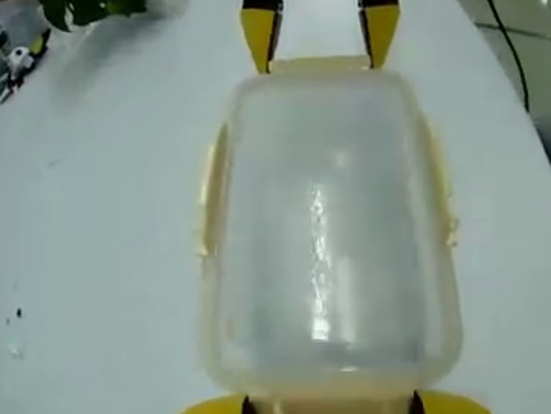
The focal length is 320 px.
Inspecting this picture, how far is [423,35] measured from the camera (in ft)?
1.135

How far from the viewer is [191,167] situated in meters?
0.309

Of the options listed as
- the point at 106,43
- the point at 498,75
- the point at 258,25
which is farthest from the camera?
the point at 106,43

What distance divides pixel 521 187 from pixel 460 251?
0.310 ft

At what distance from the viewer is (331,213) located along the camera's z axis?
0.195m

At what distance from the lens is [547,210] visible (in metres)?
0.211

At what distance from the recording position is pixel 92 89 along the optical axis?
1.476ft

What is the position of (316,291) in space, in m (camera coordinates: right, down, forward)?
(0.023, 0.048, 0.179)

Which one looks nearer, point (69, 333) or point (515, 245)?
point (515, 245)

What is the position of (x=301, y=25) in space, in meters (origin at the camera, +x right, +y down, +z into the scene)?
(0.025, -0.251, 0.396)

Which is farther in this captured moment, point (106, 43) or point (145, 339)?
point (106, 43)

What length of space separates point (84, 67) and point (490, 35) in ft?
7.078

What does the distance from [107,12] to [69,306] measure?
0.538m

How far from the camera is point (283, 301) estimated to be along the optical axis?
18.0 centimetres

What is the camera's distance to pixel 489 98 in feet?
0.918

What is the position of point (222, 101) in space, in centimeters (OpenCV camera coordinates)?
(-6.2, -11.7, 34.6)

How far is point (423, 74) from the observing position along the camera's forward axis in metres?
0.311

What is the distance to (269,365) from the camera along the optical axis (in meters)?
0.165

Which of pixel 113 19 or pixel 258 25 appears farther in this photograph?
pixel 113 19

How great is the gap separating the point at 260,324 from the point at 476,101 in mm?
302

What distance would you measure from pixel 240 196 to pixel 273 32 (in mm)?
106

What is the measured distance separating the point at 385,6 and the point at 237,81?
22.7 centimetres

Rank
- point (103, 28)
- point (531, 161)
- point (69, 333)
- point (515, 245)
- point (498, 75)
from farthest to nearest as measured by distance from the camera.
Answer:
point (103, 28) → point (498, 75) → point (69, 333) → point (531, 161) → point (515, 245)
